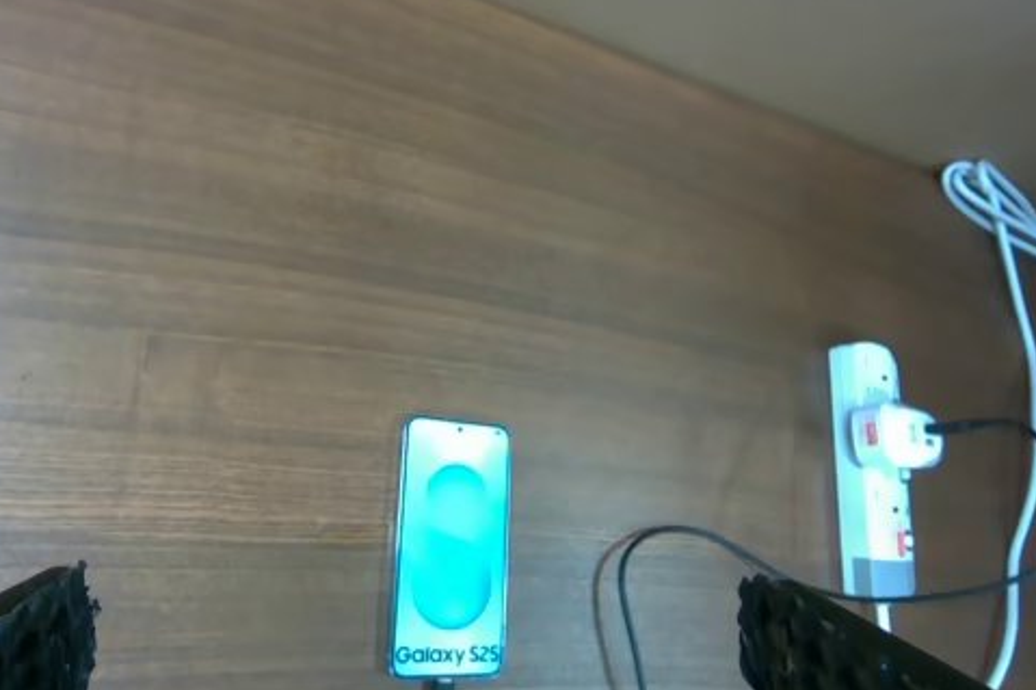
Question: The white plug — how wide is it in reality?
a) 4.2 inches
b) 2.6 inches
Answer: b

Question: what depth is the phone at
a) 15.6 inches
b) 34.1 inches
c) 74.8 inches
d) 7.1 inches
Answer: a

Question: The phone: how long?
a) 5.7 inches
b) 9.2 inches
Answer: a

